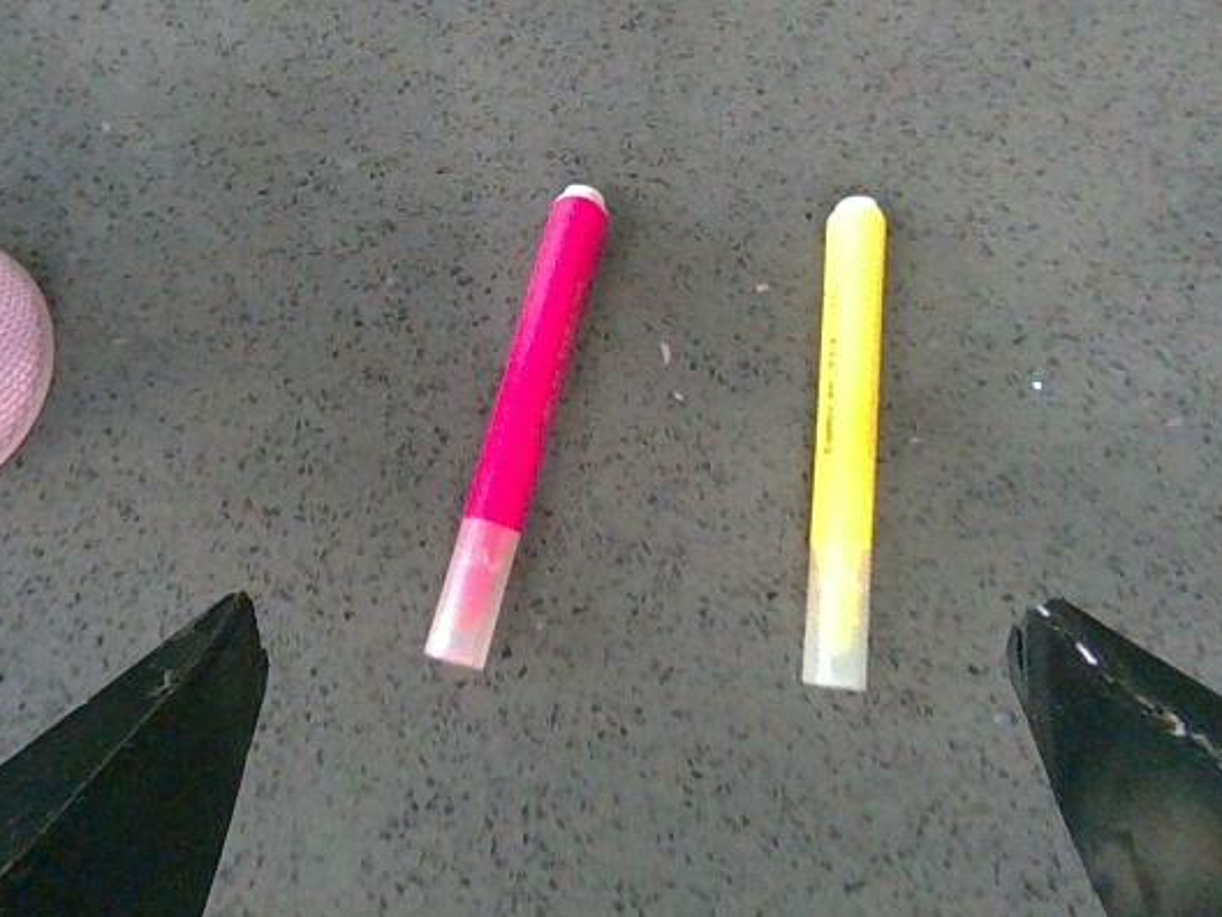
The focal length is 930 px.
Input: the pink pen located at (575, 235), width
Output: 1.5 cm
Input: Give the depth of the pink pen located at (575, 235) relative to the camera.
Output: 24.9 cm
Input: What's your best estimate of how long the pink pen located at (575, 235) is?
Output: 13.0 cm
